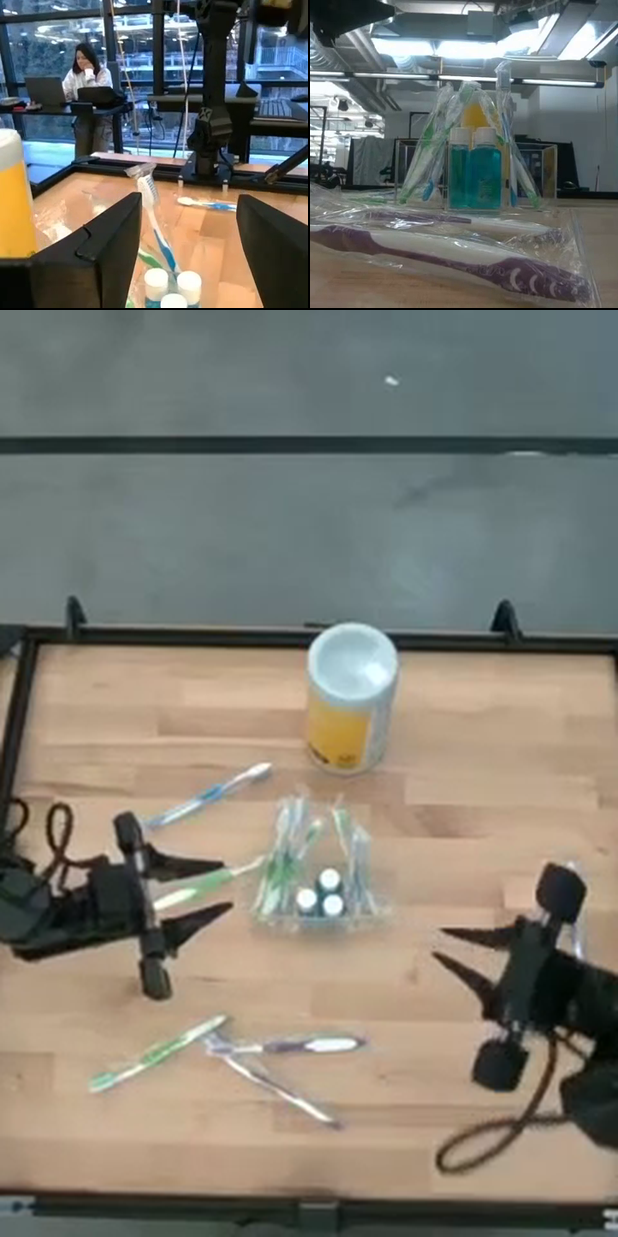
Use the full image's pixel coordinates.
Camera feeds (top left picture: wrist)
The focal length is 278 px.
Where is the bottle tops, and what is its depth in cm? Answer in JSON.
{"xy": [165, 286], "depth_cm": 26.0}
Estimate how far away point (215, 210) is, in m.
0.566
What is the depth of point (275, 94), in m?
3.210
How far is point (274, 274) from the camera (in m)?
0.078
